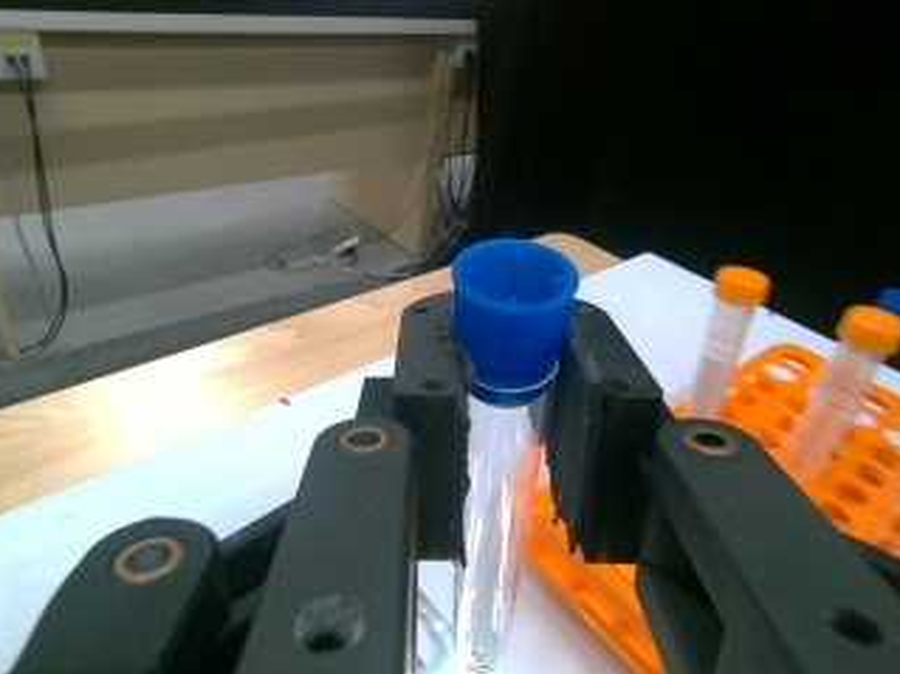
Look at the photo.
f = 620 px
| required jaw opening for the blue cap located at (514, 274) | 0.015 m. |
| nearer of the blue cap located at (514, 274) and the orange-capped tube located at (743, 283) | The blue cap. |
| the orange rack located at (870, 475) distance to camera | 0.298 m. |
